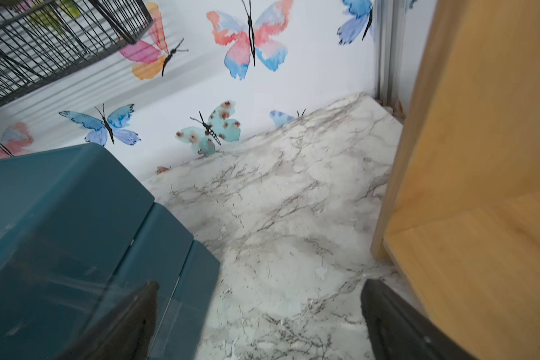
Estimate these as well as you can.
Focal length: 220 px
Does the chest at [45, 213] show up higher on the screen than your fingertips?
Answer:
yes
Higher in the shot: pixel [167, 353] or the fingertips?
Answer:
the fingertips
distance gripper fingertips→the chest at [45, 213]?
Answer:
139 millimeters
